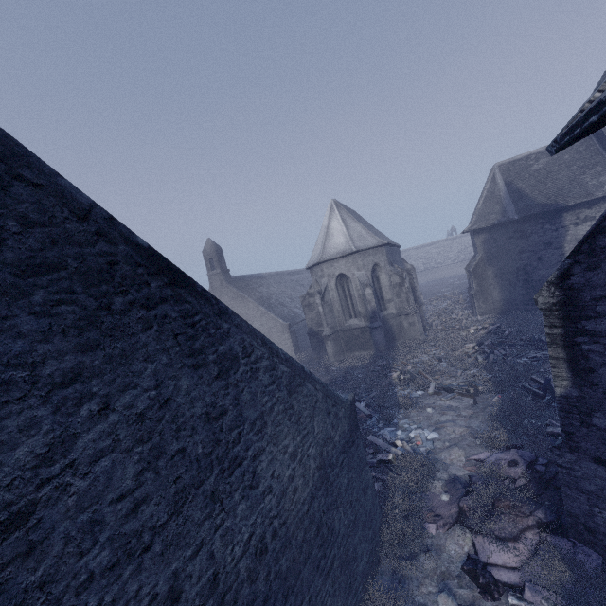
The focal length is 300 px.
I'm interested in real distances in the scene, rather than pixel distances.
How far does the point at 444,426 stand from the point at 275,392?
8792 mm

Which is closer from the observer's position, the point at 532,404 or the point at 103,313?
the point at 103,313

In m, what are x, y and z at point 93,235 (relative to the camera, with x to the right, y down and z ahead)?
(-1.90, -0.61, 2.75)

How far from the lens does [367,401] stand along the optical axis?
1422 centimetres

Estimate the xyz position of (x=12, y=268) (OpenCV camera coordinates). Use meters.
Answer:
(-2.12, -0.25, 2.21)

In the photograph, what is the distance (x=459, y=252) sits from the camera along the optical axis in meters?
70.4

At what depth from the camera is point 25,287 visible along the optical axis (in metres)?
2.25

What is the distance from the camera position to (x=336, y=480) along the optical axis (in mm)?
5719

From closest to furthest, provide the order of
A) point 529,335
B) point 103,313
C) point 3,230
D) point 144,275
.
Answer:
point 3,230
point 103,313
point 144,275
point 529,335

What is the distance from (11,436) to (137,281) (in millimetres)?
1520

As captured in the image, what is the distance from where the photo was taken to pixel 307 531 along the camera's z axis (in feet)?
15.2

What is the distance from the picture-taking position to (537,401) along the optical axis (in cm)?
1011

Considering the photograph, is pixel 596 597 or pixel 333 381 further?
pixel 333 381

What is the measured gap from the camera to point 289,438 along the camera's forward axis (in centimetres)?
467

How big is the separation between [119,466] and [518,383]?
1440 cm

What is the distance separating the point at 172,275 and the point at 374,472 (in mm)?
8490

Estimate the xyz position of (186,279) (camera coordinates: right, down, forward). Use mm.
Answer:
(-1402, -278, 3633)

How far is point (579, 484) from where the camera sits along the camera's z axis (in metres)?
5.19

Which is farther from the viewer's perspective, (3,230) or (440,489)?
(440,489)

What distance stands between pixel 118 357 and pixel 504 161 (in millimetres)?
30044

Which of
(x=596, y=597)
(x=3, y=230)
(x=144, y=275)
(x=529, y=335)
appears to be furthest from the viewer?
(x=529, y=335)

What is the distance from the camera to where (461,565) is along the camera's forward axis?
5836 mm

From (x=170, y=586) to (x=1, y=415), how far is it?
2102 millimetres
